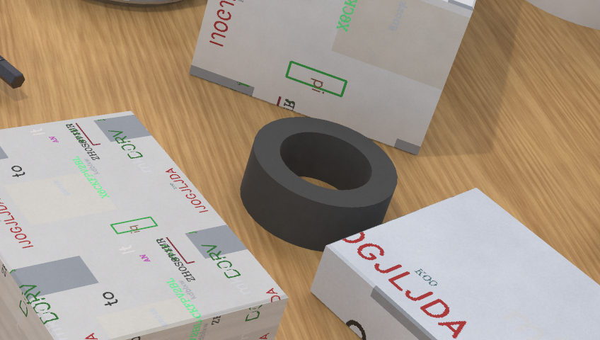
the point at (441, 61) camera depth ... 48 centimetres.
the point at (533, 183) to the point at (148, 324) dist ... 21 centimetres.
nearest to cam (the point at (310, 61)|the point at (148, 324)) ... The point at (148, 324).
